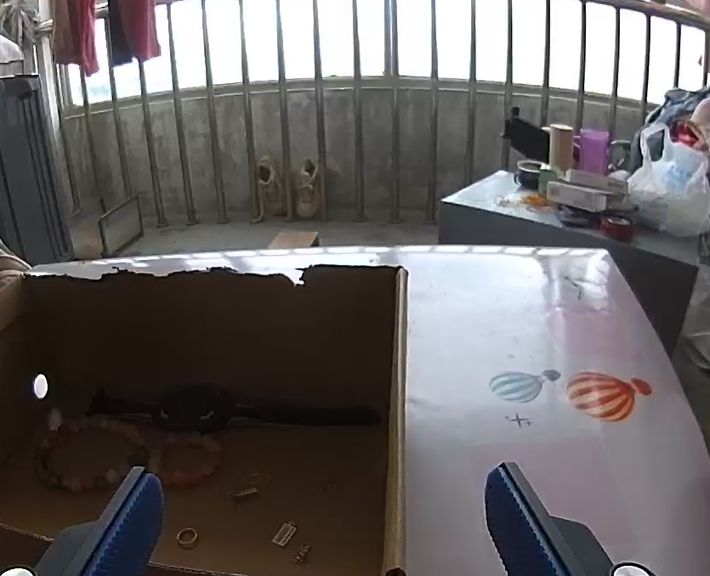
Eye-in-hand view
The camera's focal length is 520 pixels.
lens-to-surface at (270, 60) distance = 6 ft
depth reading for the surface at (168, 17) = 6 ft
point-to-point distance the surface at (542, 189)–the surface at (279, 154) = 4 ft
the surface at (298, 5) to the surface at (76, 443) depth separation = 5 ft
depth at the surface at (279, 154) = 7 ft
